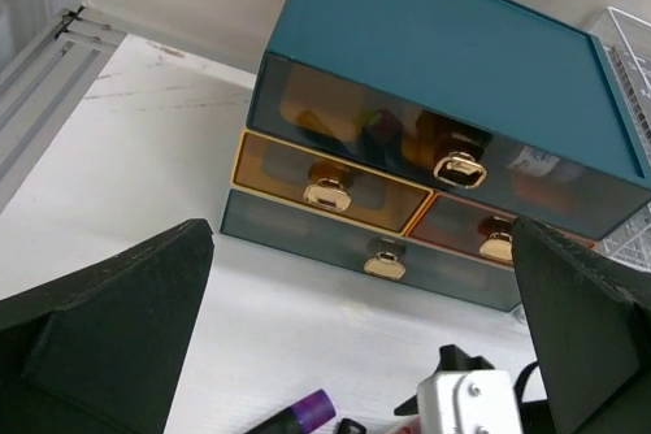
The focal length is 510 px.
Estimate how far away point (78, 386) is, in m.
0.085
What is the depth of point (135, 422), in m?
0.105
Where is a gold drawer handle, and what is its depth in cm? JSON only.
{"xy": [459, 169], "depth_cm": 38.5}
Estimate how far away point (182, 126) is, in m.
0.570
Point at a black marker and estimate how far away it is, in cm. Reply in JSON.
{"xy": [277, 433], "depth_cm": 39.4}
